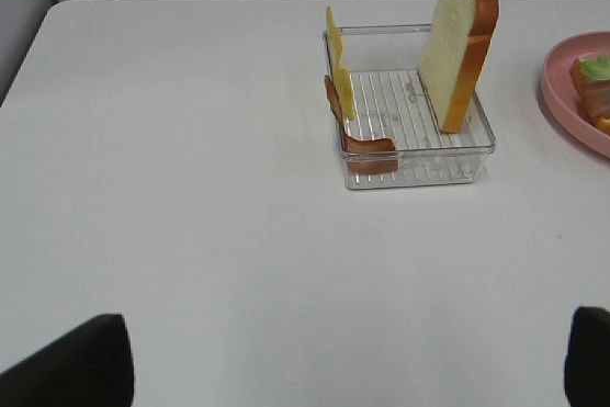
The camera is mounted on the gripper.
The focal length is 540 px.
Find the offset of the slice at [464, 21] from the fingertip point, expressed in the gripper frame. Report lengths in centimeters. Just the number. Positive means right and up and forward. [10.5, 5.5, 39.1]
